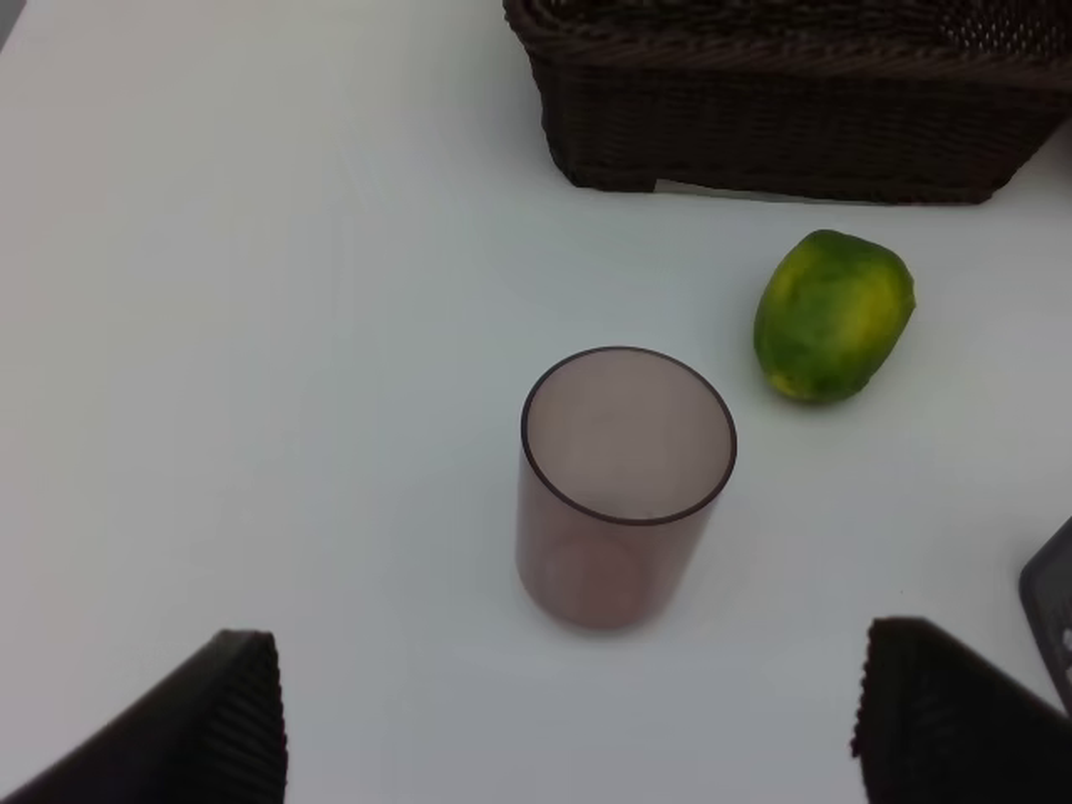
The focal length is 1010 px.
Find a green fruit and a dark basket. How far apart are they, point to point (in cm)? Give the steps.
Green fruit: at (833, 315), depth ≈ 42.8 cm
Dark basket: at (788, 118), depth ≈ 48.8 cm
Difference in the image plane ≈ 10.0 cm
Depth difference = 48.8 − 42.8 = 6.0 cm
Total distance = √(difference in the image plane² + depth difference²) = √(10.0² + 6.0²) = 11.7 cm
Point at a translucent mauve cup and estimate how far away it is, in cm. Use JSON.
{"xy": [623, 486], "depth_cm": 38.6}
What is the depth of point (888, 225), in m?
0.541
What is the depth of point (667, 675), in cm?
38.6
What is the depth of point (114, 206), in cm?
50.3
